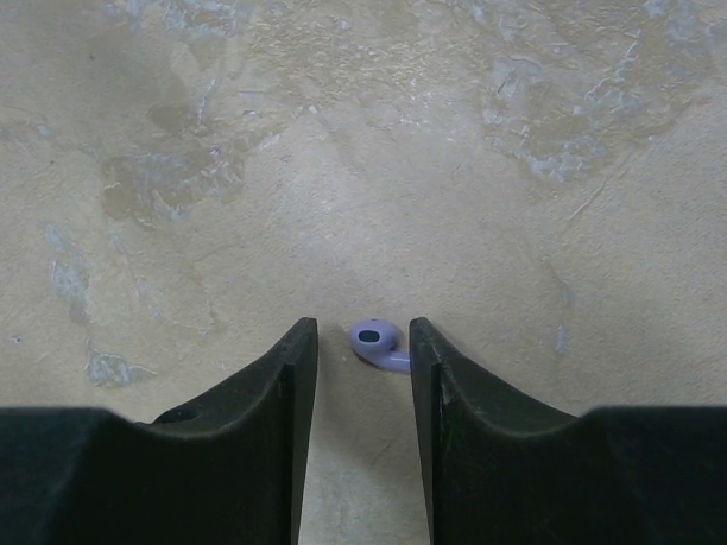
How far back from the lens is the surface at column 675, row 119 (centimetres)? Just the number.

14.7

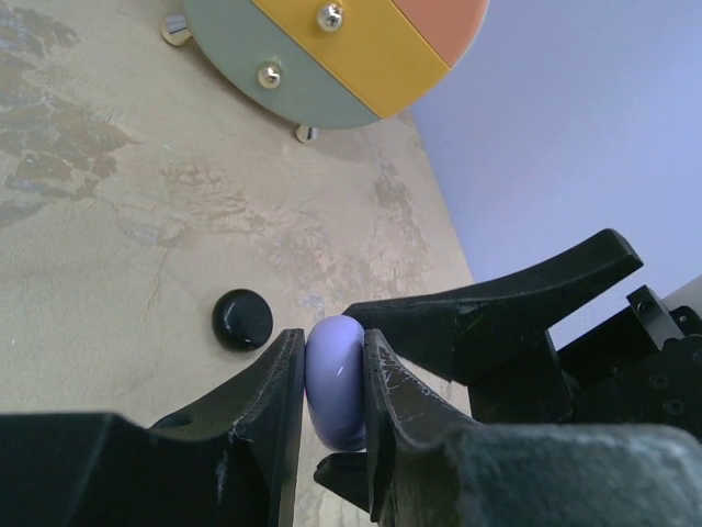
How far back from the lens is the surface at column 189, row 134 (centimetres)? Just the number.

36.3

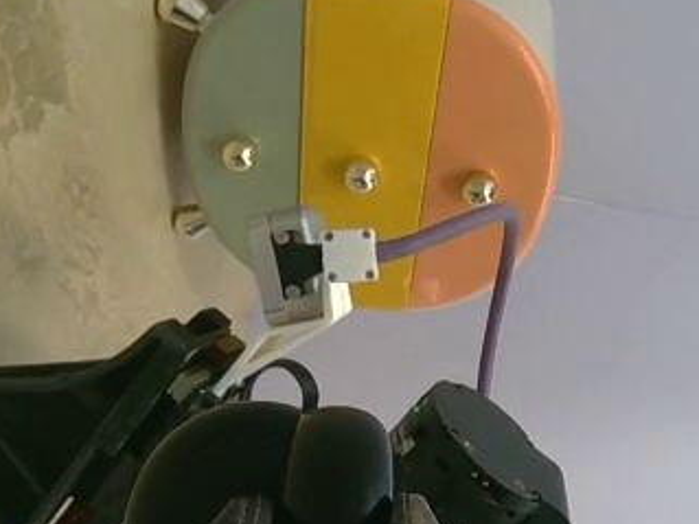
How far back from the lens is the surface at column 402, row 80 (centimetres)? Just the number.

51.1

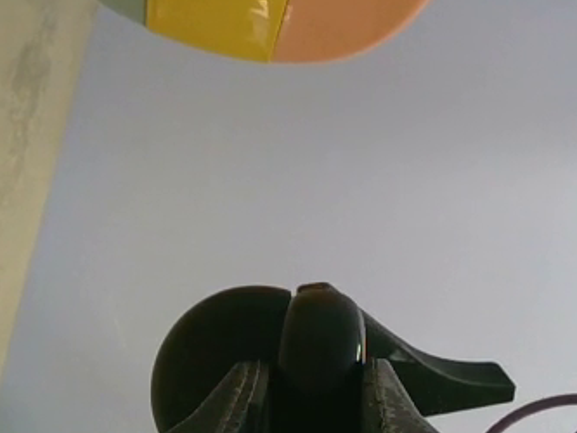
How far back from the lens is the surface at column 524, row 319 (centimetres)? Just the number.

81.5

